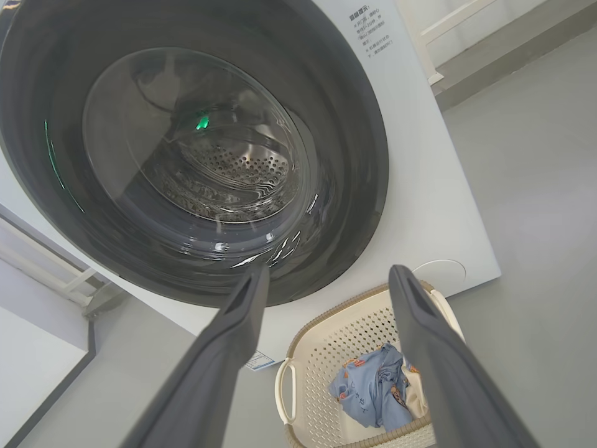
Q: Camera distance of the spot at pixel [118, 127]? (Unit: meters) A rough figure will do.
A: 0.41 m
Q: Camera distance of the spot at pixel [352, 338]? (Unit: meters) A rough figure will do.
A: 0.57 m
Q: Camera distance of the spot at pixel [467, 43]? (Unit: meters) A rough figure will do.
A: 1.21 m
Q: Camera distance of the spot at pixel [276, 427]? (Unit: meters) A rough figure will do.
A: 0.60 m
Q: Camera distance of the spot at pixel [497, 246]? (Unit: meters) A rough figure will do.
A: 0.59 m
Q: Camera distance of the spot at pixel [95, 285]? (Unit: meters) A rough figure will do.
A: 1.90 m
